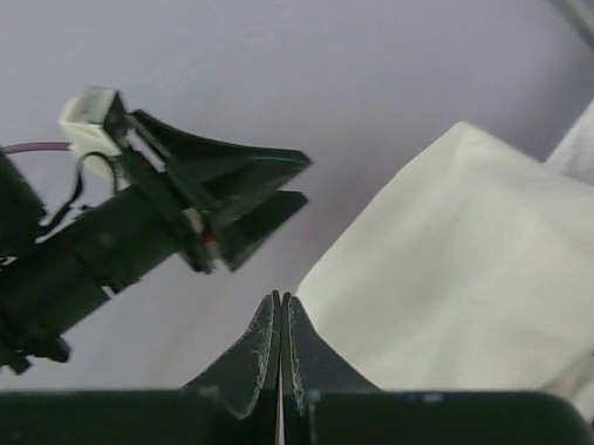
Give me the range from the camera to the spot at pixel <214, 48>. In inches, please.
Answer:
17.3in.
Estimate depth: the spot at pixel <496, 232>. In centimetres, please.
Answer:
30.7cm.
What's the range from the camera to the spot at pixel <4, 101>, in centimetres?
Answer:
40.9cm.
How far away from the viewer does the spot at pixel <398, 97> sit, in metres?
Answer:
0.500m.
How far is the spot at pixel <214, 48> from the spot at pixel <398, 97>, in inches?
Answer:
7.9in.
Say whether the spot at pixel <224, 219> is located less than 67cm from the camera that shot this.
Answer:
Yes.
